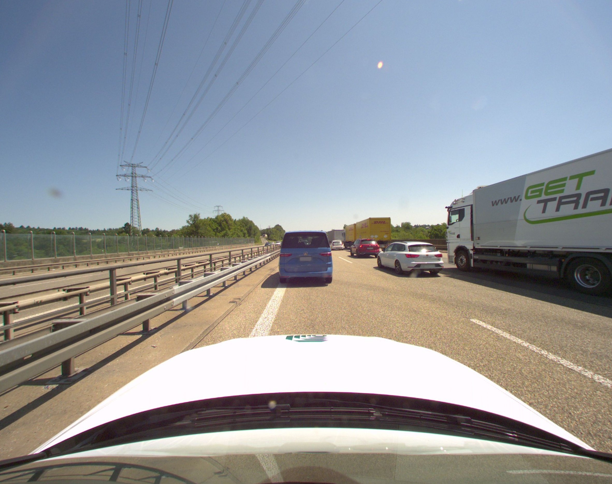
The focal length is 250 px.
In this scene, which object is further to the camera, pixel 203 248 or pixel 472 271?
pixel 203 248

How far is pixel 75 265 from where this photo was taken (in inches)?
1019

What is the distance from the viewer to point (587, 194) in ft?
21.9

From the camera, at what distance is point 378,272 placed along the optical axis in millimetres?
11526

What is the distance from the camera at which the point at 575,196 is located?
22.8 feet

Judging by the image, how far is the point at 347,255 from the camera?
959 inches

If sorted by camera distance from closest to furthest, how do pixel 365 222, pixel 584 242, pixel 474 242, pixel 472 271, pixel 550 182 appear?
pixel 584 242
pixel 550 182
pixel 474 242
pixel 472 271
pixel 365 222

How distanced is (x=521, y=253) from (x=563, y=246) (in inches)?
102

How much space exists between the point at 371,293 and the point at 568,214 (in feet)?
19.5

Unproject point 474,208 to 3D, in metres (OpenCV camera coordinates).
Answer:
(7.18, -1.40, 10.82)

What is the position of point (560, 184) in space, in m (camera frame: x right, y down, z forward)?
(7.39, -1.65, 7.38)

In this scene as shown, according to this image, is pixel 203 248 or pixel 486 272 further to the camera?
pixel 203 248

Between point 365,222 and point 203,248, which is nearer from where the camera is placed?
point 365,222

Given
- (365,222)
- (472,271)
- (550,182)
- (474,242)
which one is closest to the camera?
(550,182)

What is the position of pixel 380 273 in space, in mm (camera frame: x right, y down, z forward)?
(3237, 1377, 11006)

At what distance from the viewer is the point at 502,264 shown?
9.48 m

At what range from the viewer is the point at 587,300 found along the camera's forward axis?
6138 mm

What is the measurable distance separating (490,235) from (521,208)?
1.70 metres

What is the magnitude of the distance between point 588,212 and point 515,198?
2.30 m

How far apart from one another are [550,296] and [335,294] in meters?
5.50

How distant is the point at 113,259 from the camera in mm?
29676

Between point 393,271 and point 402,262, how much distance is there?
1.49 metres

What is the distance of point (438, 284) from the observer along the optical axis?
8388 millimetres
